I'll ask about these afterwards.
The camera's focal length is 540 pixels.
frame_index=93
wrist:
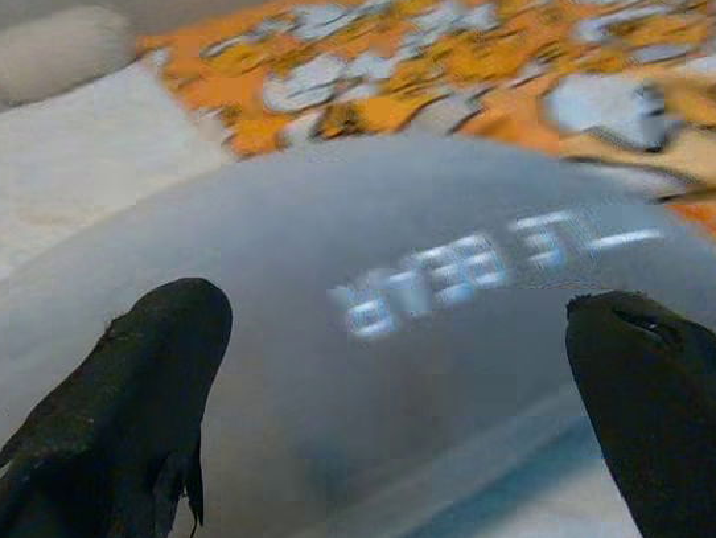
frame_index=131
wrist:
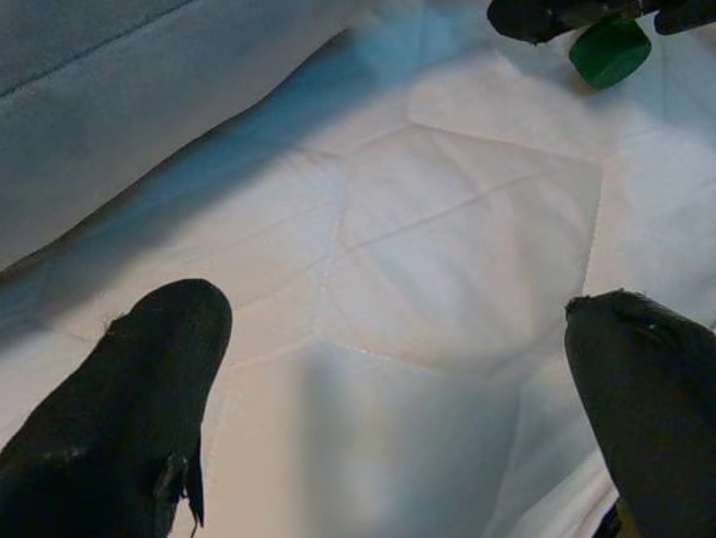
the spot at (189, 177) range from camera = 23.4 cm
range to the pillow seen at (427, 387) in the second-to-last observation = 17.5 cm
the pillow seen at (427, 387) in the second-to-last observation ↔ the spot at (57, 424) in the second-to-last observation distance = 13.0 cm
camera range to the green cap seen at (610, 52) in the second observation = 23.4 cm
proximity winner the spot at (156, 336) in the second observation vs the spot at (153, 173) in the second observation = the spot at (156, 336) in the second observation
